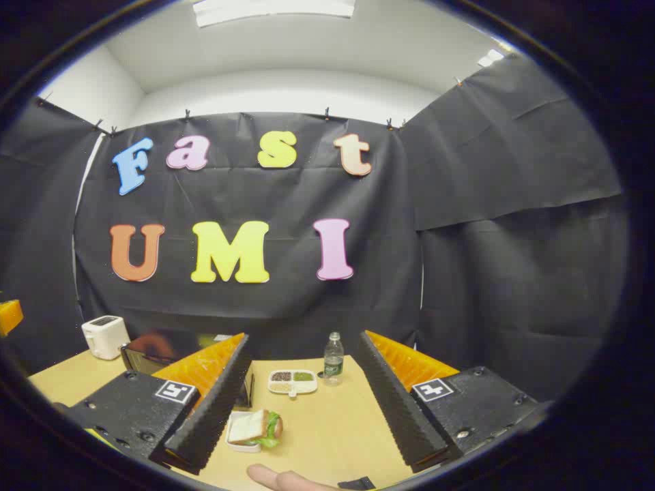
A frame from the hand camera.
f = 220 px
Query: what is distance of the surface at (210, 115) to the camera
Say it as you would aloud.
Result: ninety-four centimetres
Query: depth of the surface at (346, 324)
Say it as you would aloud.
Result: ninety-eight centimetres
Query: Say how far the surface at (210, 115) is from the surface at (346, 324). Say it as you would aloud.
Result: one hundred fifty-one centimetres
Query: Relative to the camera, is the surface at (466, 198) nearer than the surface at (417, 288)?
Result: yes
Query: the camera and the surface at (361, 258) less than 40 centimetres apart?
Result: no
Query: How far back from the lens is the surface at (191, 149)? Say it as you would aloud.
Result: eighty-nine centimetres
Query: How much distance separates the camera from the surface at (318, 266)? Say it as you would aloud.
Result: ninety-nine centimetres
